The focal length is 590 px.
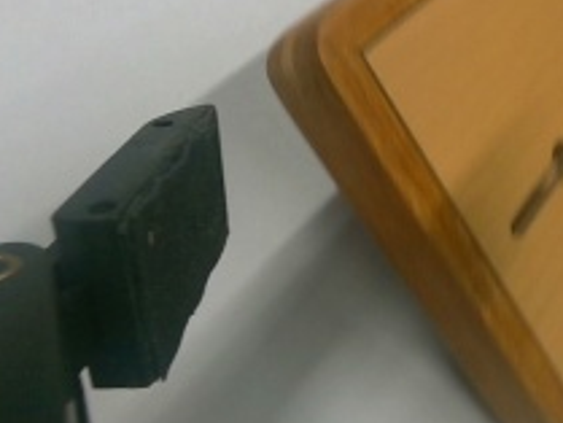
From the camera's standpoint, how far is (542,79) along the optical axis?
131 millimetres

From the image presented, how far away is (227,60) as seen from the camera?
176 mm

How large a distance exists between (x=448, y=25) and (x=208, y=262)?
0.225 feet

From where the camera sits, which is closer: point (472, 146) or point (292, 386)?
point (472, 146)

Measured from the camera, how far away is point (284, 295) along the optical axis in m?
0.153

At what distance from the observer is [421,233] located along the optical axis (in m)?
0.114

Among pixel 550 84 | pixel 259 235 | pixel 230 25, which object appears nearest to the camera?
pixel 550 84

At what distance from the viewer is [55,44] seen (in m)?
0.167

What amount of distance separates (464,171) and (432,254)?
0.062 ft

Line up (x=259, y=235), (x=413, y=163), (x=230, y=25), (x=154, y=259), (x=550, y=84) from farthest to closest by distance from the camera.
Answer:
(x=230, y=25) > (x=259, y=235) > (x=550, y=84) > (x=413, y=163) > (x=154, y=259)

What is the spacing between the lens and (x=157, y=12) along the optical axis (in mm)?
178

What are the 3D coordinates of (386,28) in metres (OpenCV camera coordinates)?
(0.020, -0.035, 0.110)

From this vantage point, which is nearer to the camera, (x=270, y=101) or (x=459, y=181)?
(x=459, y=181)

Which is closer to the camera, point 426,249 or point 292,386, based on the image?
point 426,249

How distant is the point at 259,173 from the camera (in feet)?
0.539

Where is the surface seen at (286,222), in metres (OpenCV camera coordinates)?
(0.002, 0.003, 0.160)

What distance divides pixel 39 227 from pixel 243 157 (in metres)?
0.053

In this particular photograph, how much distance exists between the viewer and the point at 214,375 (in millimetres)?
143

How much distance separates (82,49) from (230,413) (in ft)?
0.342

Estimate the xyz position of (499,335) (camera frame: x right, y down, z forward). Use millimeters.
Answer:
(47, 27, 122)

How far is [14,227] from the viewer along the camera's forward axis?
0.484 ft

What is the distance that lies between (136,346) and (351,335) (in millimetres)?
82

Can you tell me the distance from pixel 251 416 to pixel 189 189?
7.0cm
